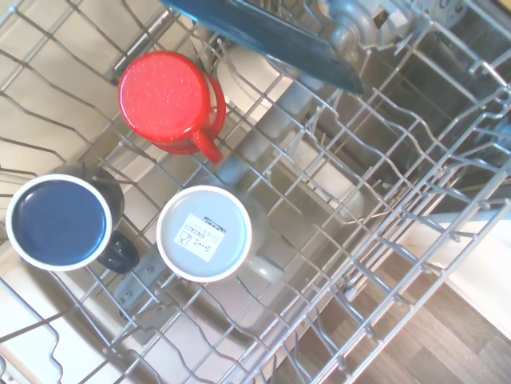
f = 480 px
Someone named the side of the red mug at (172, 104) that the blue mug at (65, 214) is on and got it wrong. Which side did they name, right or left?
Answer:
right
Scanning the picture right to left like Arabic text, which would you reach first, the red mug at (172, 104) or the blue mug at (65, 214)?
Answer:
the red mug
